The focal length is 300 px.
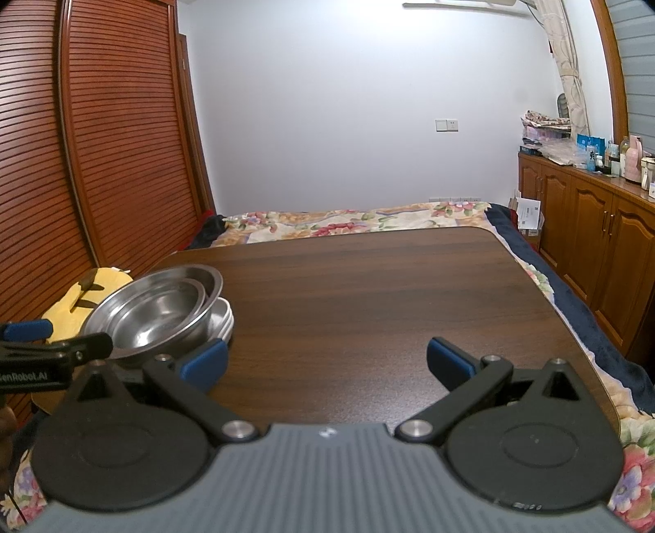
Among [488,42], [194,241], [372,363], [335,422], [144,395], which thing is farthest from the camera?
[488,42]

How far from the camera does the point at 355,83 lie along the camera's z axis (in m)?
1.799

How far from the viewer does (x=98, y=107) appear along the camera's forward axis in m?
0.705

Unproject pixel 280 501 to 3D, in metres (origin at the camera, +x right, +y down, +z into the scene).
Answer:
(-0.008, 0.037, 0.037)

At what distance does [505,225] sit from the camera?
1150 mm

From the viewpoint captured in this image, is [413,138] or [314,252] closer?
[314,252]

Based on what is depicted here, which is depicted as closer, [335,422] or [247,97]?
[335,422]

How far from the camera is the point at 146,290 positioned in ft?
1.013

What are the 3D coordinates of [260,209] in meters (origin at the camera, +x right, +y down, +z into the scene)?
(-0.549, -0.472, 2.331)

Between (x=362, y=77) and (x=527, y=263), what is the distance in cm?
164.3

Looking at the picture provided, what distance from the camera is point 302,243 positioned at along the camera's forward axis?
0.532 m

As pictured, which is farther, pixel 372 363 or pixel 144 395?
pixel 372 363

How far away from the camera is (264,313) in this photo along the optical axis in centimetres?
34.7

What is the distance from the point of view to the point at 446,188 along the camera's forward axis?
2.034 m

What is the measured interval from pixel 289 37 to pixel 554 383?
2.367m

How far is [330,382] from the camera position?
0.238m

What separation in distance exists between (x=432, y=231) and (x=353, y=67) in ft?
5.950

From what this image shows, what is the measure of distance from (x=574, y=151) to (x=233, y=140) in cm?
237.0

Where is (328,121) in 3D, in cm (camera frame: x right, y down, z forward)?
(-0.4, -103.4, 195.1)

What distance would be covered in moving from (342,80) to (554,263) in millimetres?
1832

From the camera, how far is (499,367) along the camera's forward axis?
75mm

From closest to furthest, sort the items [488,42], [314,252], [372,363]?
1. [372,363]
2. [314,252]
3. [488,42]

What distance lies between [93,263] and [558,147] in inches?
94.30
